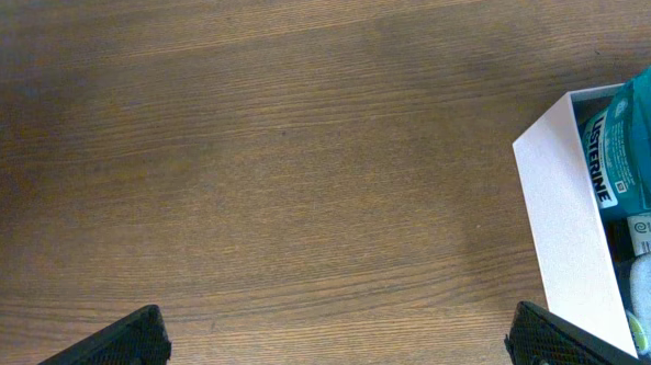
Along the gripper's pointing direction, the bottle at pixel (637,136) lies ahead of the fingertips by 0.11 m.
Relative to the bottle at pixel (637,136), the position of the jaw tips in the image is lower.
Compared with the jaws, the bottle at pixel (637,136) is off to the right.
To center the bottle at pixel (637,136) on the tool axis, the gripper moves 0.15 m to the right and 0.02 m up.
